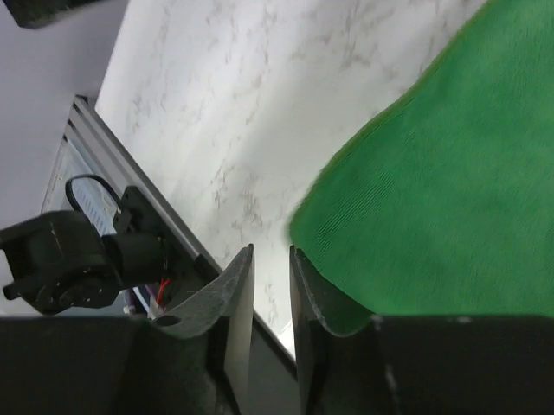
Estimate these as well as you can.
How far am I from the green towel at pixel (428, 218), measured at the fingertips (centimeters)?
About 13.4 centimeters
